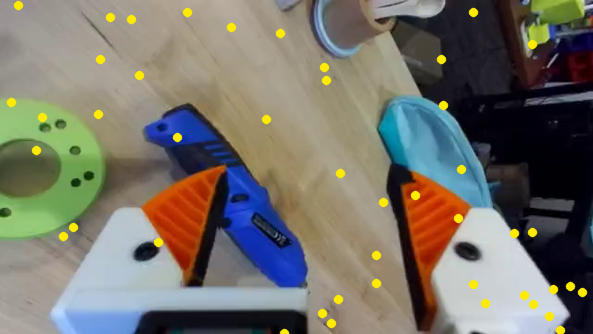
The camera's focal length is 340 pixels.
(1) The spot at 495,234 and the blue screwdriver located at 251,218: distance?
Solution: 19.1 centimeters
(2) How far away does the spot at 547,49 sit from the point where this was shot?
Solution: 125.7 centimeters
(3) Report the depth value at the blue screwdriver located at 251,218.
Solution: 28.7 centimeters
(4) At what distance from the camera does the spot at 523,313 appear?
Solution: 11.2 centimeters
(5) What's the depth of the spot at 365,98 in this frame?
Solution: 44.8 centimeters
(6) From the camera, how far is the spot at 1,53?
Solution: 21.8 centimeters
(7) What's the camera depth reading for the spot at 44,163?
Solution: 22.9 centimeters
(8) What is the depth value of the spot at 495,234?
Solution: 14.1 centimeters
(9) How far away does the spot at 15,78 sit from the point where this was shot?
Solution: 22.3 centimeters
